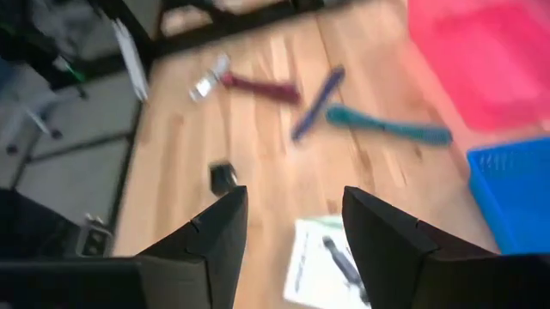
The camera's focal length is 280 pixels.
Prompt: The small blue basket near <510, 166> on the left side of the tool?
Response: no

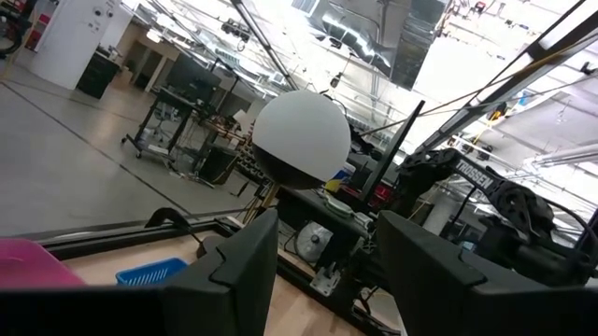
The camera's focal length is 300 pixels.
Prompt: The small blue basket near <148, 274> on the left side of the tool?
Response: yes

